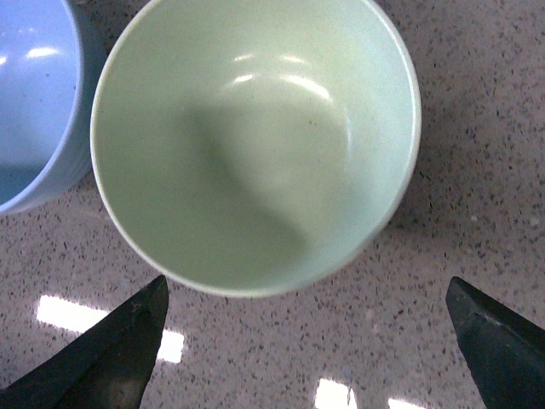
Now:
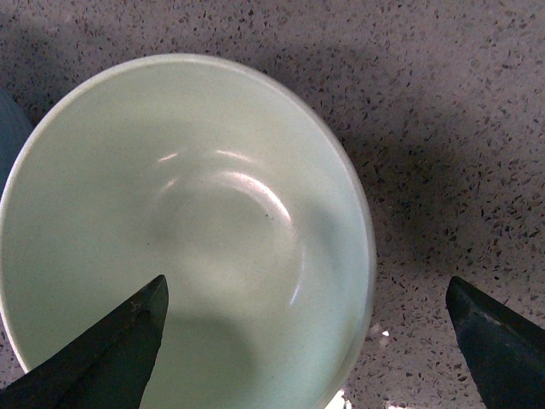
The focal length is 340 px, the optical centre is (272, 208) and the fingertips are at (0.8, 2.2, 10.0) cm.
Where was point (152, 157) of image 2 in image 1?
[227, 54]
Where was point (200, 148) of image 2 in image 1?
[274, 55]
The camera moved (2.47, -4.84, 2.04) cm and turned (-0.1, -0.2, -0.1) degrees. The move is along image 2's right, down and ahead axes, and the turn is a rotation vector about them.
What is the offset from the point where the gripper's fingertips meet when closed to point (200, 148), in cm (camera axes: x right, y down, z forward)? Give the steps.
Match in image 1: (274, 55)
Lens distortion: small
Without the rotation = (274, 55) rotated by (0.1, 0.2, 0.1) degrees = (275, 54)
Disparity in y = 54 - 148 = -94 px
Pixels from centre = 54 - 208 = -154 px
Depth = (focal length * move down - pixels from centre * move ahead) / disparity = (340 * (-4.84) - (-154) * 2.04) / (-94) = (-1645.6 - (-314.16)) / (-94) = -1331.44 / (-94) = 14.2 cm
Right of the camera = (x - centre x) * depth / focal length = (200 - 272) * 14.2 / 340 = -3.0 cm
Down from the camera = (y - centre y) * depth / focal length = (148 - 208) * 14.2 / 340 = -2.5 cm
From the fingertips = (right, down, depth) - fingertips = (-3.0, -2.5, 14.2) - (0.8, 2.2, 10.0) = (-3.8, -4.7, 4.2) cm
If I closed now, would that point be between the fingertips? no
